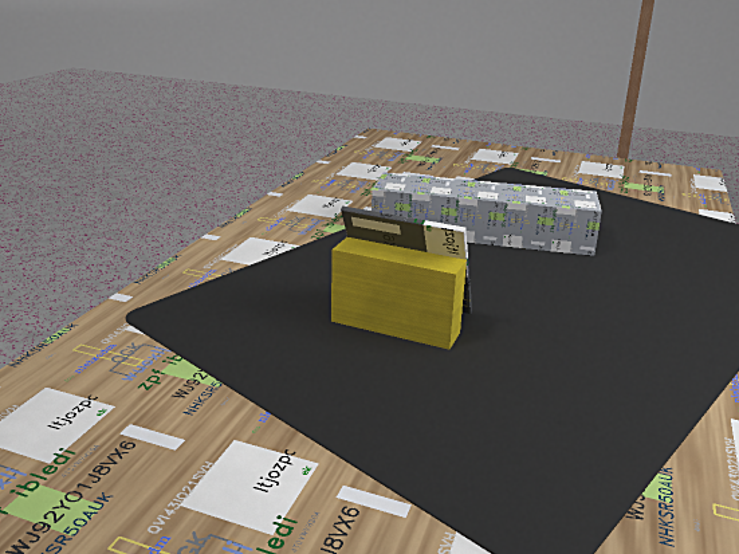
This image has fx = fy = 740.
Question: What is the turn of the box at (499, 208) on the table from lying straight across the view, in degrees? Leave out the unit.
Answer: 11

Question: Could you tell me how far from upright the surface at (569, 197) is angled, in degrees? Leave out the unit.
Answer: 90

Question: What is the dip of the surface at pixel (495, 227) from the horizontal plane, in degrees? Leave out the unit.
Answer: 90

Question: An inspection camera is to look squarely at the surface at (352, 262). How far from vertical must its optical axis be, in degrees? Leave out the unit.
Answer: 90

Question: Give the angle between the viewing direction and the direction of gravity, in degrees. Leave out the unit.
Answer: 64

